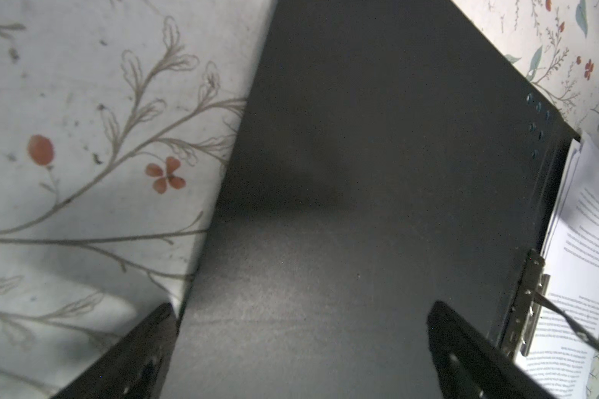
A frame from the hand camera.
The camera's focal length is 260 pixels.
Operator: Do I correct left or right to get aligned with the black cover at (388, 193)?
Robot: Right
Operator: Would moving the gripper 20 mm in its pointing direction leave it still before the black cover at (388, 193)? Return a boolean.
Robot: True
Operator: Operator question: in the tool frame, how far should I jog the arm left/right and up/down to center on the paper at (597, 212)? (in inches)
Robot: Right 13 in, then down 3 in
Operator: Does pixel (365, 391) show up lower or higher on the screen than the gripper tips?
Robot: Lower
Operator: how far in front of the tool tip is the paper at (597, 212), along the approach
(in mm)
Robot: 168 mm
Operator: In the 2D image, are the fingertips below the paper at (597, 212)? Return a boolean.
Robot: True
